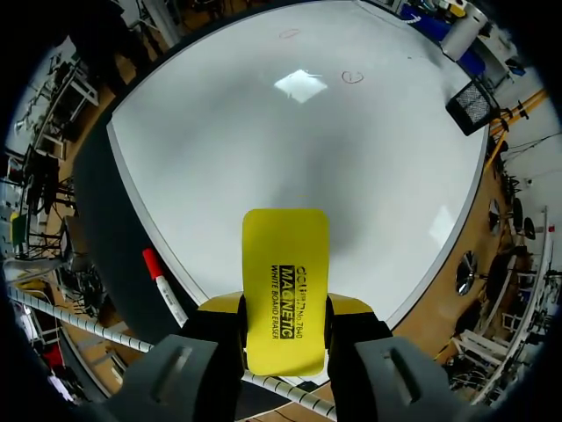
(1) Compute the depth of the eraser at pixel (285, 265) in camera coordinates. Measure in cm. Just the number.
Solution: 9.1
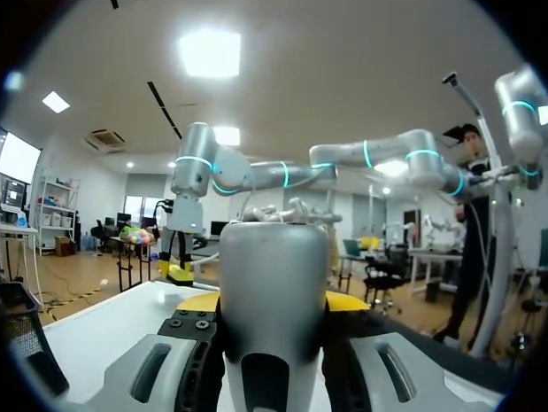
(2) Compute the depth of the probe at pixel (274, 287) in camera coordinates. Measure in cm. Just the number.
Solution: 6.8
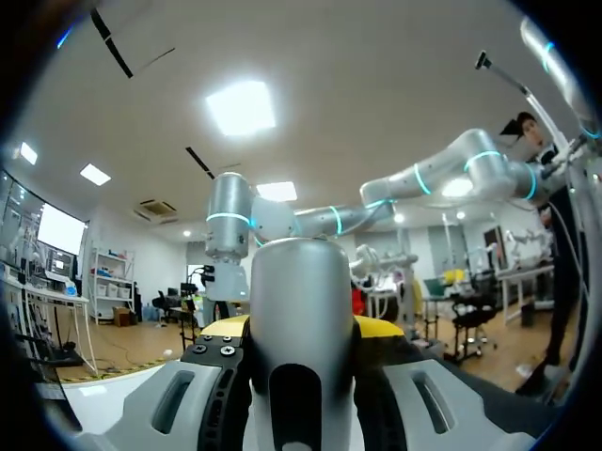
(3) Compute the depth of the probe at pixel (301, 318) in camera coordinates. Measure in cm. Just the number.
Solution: 7.3
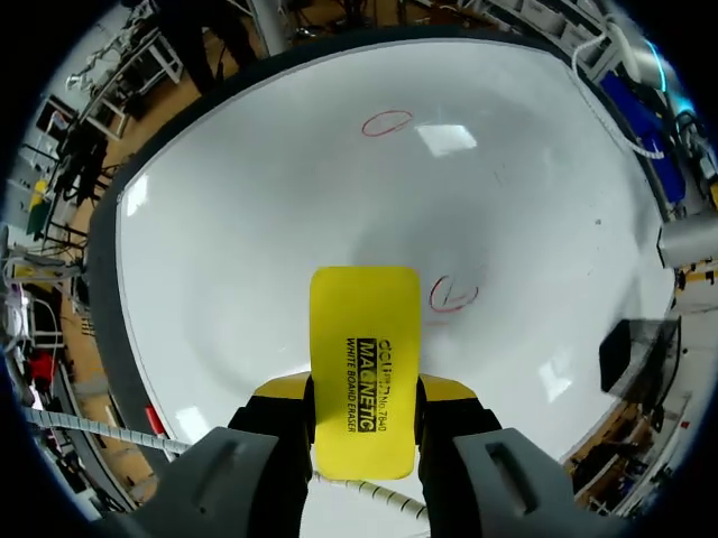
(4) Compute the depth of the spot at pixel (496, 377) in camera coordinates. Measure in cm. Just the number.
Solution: 15.6
